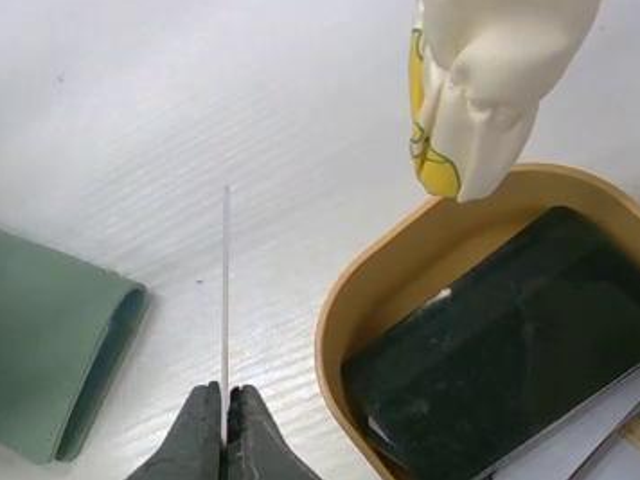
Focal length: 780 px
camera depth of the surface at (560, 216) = 0.245 m
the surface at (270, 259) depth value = 0.294 m
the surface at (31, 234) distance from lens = 0.329 m
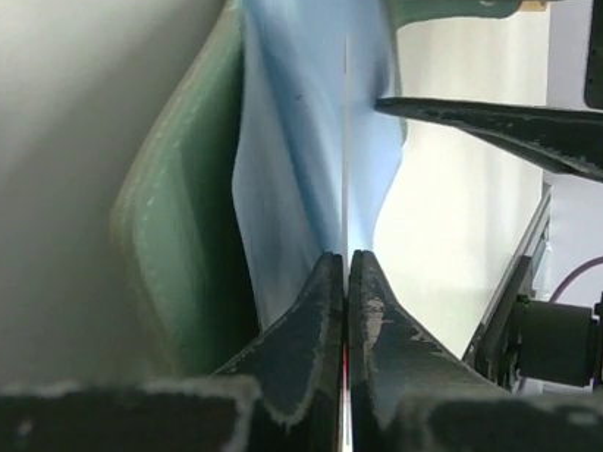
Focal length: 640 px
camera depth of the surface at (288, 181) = 0.159 m
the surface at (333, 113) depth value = 0.170 m
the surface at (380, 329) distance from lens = 0.096 m
